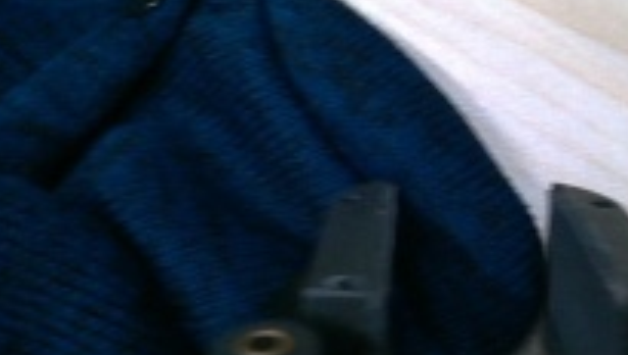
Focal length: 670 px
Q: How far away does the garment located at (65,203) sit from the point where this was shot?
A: Roughly 4.2in.
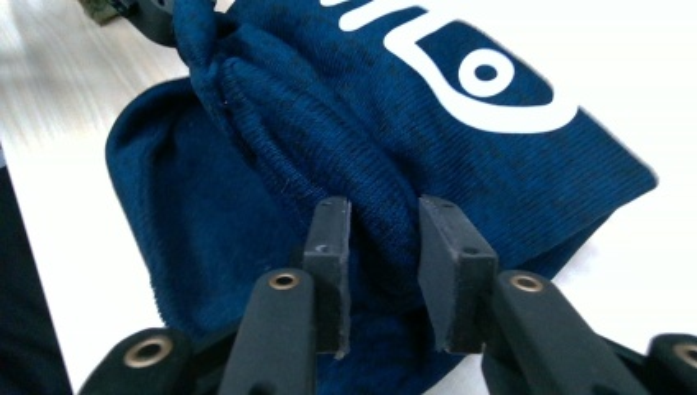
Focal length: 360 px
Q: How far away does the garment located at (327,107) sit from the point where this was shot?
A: Roughly 4.5in.
